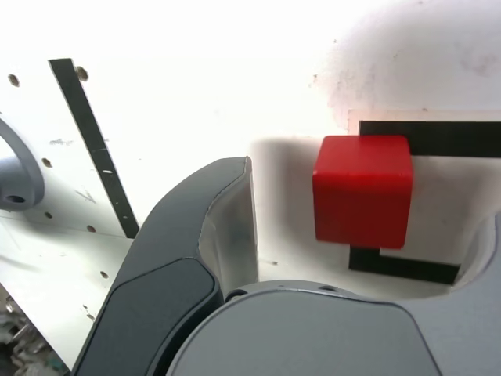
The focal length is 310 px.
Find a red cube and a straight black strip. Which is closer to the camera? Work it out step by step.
Red cube: pixel (362, 174), depth: about 12.4 cm
Straight black strip: pixel (441, 139), depth: about 14.5 cm
Comparison: 12.4 < 14.5
Closer: red cube
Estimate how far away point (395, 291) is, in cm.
20.5
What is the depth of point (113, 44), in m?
0.174
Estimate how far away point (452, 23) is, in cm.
12.0
